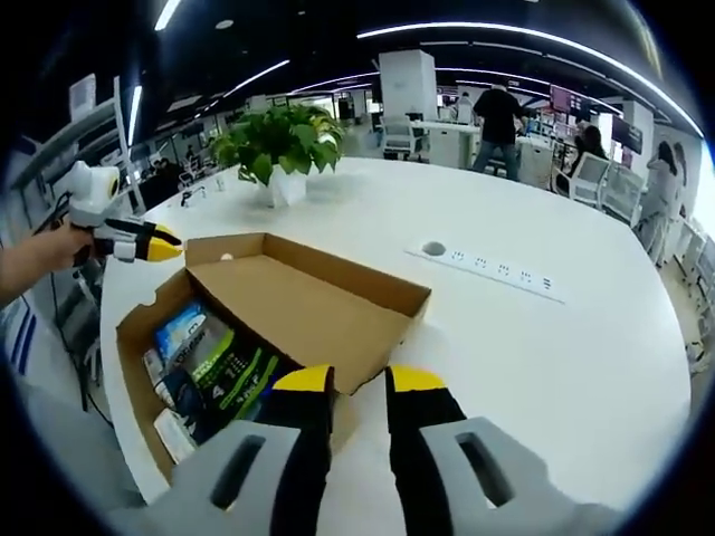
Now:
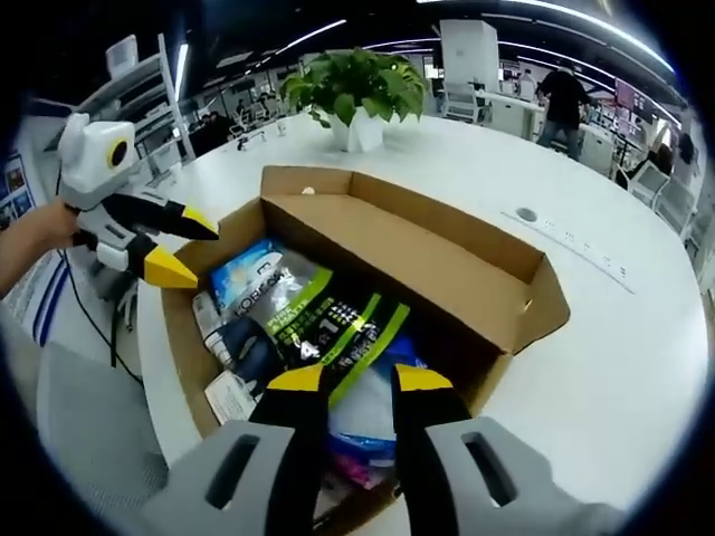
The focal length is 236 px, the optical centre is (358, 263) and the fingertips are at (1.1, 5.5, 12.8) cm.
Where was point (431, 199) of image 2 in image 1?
[327, 255]
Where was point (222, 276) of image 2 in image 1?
[165, 335]
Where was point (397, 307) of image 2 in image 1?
[271, 358]
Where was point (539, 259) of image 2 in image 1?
[425, 296]
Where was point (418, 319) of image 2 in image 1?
[284, 366]
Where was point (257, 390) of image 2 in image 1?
[189, 422]
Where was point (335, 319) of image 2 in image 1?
[234, 368]
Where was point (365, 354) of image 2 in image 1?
[251, 394]
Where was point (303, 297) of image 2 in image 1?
[216, 352]
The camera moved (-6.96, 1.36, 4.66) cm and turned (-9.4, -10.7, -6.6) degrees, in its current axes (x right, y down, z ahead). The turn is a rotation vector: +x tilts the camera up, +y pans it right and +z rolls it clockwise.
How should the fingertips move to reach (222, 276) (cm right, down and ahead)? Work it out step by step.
Same point in image 1: (165, 335)
Lens distortion: too large to triangulate
Depth ≈ 25.3 cm
Right of the camera ≈ -16.4 cm
Down from the camera ≈ 1.6 cm
Offset = (right, down, depth) − fingertips = (-16.4, 1.6, 25.3) − (1.1, 5.5, 12.8) = (-17.5, -3.9, 12.5) cm
Between the fingers? no
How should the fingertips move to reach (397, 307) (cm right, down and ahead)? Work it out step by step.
Same point in image 1: (271, 358)
Lens distortion: too large to triangulate
Depth ≈ 15.0 cm
Right of the camera = (x − centre x) × depth ÷ focal length = (397 − 358) × 15.0 ÷ 236 = 2.5 cm
Down from the camera = (y − centre y) × depth ÷ focal length = (307 − 263) × 15.0 ÷ 236 = 2.8 cm
Offset = (right, down, depth) − fingertips = (2.5, 2.8, 15.0) − (1.1, 5.5, 12.8) = (1.4, -2.7, 2.2) cm
Between the fingers? no
